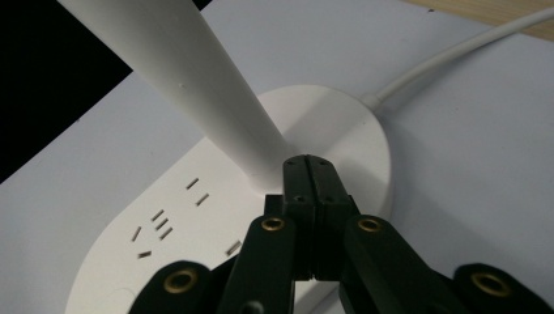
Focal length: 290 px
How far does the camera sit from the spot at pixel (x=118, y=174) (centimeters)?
22.6 centimeters.
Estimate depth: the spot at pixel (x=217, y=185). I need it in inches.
5.6 inches.
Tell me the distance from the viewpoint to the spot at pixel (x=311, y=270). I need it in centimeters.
7.4 centimeters.
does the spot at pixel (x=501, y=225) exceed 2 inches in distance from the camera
Yes.
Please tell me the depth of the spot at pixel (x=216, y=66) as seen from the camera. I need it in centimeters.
7.5 centimeters.
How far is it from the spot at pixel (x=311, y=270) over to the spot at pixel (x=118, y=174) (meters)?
0.204 meters.
